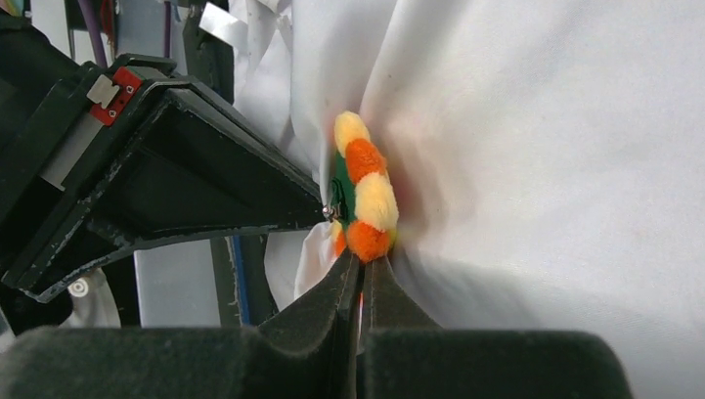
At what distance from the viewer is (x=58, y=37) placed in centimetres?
238.5

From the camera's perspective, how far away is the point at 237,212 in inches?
7.08

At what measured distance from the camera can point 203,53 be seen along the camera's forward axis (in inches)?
13.77

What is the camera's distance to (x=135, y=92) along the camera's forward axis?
146mm

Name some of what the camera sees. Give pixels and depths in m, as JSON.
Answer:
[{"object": "brooch", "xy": [365, 200], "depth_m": 0.134}]

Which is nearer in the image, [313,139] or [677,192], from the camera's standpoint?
[677,192]

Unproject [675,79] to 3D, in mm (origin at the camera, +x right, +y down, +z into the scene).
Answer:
(69, -26, 86)

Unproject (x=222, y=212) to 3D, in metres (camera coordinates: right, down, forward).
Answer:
(-0.053, 0.006, 0.179)

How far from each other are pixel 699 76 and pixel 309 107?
127mm

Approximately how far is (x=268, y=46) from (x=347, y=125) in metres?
0.108

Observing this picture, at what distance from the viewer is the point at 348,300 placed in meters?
0.095

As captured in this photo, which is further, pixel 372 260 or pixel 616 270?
pixel 372 260

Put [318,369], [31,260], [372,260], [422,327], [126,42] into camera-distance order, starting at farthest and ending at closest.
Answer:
[126,42] > [31,260] > [372,260] > [422,327] > [318,369]

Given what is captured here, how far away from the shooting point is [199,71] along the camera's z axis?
1.177 ft

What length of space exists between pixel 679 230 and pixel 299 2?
15.0 centimetres

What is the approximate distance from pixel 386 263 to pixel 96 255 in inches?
4.75

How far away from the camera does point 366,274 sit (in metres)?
0.116

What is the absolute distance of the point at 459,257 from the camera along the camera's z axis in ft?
0.446
